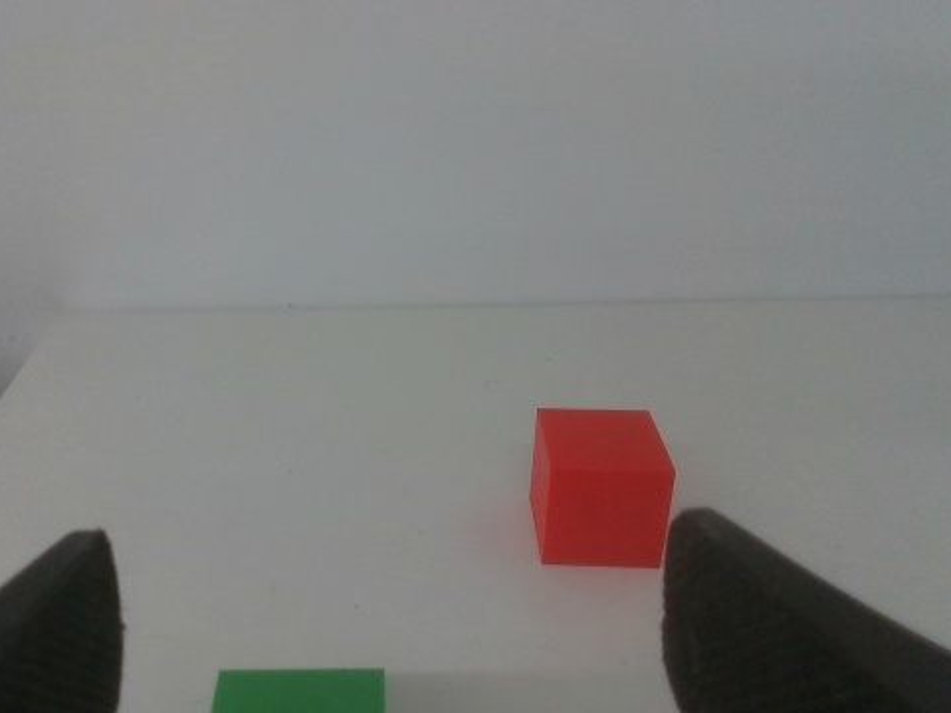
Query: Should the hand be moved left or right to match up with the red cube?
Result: right
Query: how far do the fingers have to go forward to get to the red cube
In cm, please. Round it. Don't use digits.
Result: twenty-three centimetres
